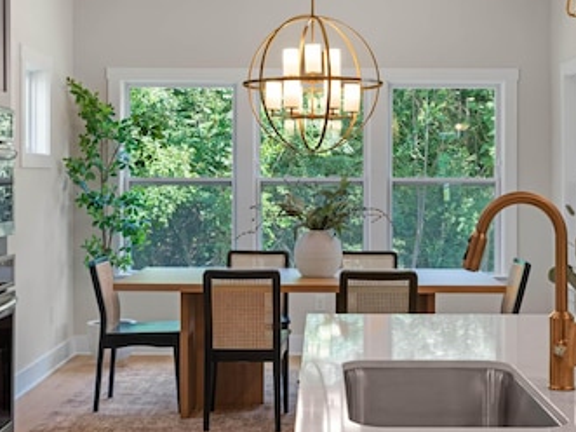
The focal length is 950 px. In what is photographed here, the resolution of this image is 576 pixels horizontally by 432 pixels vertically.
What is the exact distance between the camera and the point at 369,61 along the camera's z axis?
7088mm

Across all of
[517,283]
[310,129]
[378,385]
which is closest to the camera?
[378,385]

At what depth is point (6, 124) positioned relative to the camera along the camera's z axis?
3574mm

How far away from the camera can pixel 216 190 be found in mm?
7203

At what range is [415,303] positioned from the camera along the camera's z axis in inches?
194

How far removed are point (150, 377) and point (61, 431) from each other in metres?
1.43

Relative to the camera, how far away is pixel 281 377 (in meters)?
5.32

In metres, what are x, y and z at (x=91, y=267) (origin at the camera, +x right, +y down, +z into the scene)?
(-1.09, 0.28, 5.31)

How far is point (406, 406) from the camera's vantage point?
2.17 m

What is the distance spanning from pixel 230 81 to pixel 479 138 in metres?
1.93

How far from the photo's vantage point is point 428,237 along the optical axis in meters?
7.16

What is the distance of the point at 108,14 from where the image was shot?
7.07 meters

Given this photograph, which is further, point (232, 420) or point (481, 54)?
point (481, 54)

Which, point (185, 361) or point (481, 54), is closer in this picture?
point (185, 361)

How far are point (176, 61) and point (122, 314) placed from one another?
6.30 feet

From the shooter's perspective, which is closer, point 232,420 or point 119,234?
point 232,420

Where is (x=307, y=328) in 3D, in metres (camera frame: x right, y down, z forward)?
(0.06, 0.32, 2.76)

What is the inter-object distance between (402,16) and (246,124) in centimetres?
142

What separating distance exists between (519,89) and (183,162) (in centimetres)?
258

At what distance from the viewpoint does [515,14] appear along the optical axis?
7012 mm

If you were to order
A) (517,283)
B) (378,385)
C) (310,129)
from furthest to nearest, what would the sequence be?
(310,129) > (517,283) > (378,385)

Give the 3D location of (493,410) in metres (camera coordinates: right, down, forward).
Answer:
(0.46, 0.44, 2.17)

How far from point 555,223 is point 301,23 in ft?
17.4
